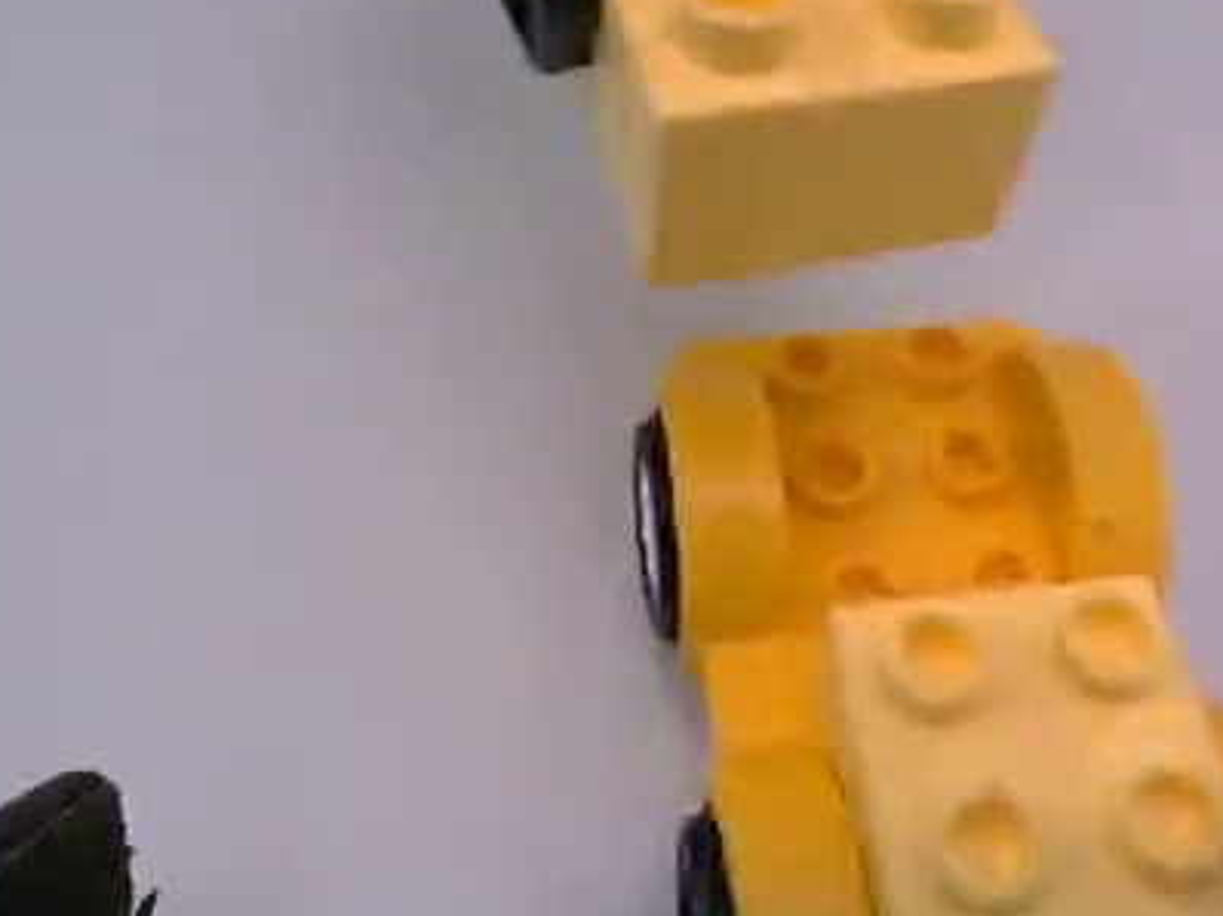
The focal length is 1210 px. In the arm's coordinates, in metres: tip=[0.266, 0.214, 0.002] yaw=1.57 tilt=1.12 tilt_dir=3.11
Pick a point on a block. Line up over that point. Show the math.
Block: pixel (825, 63)
Going straight down, the gripper lands at: (703, 870)
Error right in the picture: about 0.007 m
Error up in the picture: about 0.043 m
Picture right, in the arm's axes = (cos(yaw), sin(yaw)) = (cos(1.57), sin(1.57)) = (0.001, 1.000)
Picture up, in the arm's axes = (-sin(yaw), cos(yaw)) = (-1.000, 0.001)
Move = error right * picture right + error up * picture up = 0.007 * (0.001, 1.000) + 0.043 * (-1.000, 0.001) = (-0.043, 0.007) m
Target = tip + move = (0.266, 0.214) + (-0.043, 0.007) = (0.223, 0.221) m
Length of the move = sqrt((-0.043)^2 + 0.007^2) = 0.044 m
Already lined up (within 0.02 m)? 0.044 >= 0.02, so no
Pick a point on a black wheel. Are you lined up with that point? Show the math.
Black wheel: pixel (640, 462)
Going straight down, the gripper lands at: (703, 870)
Error right in the picture: about -0.007 m
Error up in the picture: about 0.052 m
Picture right, in the arm's axes = (cos(yaw), sin(yaw)) = (cos(1.57), sin(1.57)) = (0.001, 1.000)
Picture up, in the arm's axes = (-sin(yaw), cos(yaw)) = (-1.000, 0.001)
Move = error right * picture right + error up * picture up = -0.007 * (0.001, 1.000) + 0.052 * (-1.000, 0.001) = (-0.052, -0.007) m
Target = tip + move = (0.266, 0.214) + (-0.052, -0.007) = (0.214, 0.207) m
Length of the move = sqrt((-0.052)^2 + (-0.007)^2) = 0.052 m
Lined up (within 0.02 m)? 0.052 >= 0.02, so no
